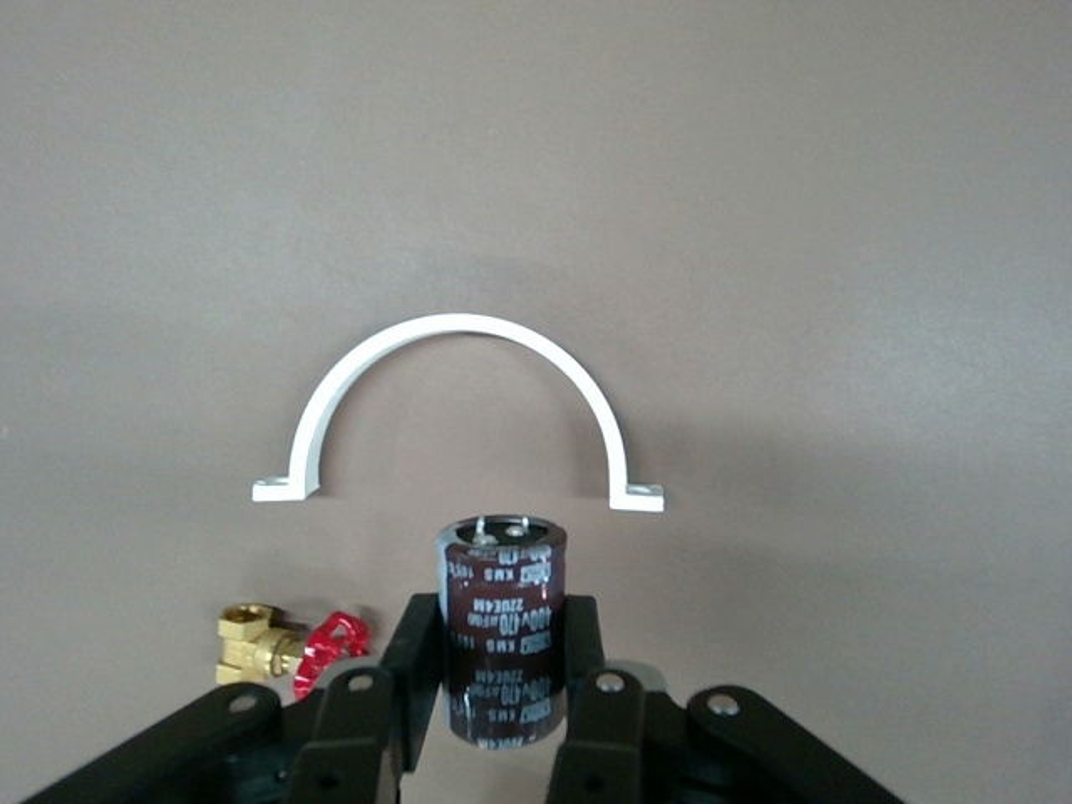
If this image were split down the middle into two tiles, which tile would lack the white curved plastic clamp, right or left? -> right
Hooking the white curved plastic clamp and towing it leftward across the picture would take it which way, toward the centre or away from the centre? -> away from the centre
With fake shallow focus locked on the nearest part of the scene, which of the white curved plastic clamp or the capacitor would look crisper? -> the capacitor
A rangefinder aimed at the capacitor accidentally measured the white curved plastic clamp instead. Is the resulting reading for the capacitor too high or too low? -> too high
